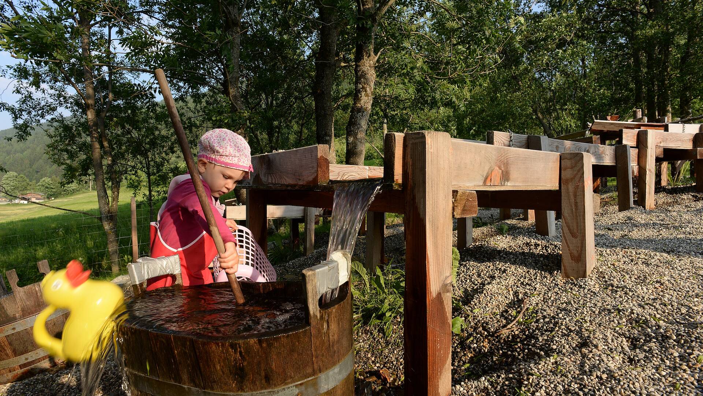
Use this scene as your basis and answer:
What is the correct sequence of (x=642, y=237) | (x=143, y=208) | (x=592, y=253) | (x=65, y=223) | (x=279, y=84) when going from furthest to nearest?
(x=143, y=208), (x=65, y=223), (x=279, y=84), (x=642, y=237), (x=592, y=253)

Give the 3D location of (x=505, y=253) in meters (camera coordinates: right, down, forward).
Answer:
(1.73, 0.62, 4.34)

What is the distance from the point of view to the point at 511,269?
3.77 metres

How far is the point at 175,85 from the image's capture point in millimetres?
12219

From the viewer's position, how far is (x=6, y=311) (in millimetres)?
3582

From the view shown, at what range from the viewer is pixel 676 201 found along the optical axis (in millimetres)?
7148

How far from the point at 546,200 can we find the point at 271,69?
33.7ft

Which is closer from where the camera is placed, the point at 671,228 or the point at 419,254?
the point at 419,254

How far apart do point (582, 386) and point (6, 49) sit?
8.43 metres

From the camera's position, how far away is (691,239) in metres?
4.34

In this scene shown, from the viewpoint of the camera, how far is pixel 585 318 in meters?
2.74

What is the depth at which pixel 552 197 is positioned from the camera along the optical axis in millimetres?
3721

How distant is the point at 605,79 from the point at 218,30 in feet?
55.4

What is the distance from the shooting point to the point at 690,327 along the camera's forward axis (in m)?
2.43

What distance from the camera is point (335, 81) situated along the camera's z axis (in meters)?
14.5

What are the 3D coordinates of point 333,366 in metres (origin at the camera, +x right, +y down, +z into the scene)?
(-0.07, 0.69, 1.58)

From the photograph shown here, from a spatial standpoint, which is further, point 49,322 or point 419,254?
point 49,322

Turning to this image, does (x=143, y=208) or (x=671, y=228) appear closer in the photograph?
(x=671, y=228)

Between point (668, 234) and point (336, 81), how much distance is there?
11.8 meters

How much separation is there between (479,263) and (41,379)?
436cm

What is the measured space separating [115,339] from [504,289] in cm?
293

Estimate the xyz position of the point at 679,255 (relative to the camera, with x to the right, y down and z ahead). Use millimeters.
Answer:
(3184, 557, 3762)

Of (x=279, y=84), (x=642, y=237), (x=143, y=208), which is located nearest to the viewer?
(x=642, y=237)
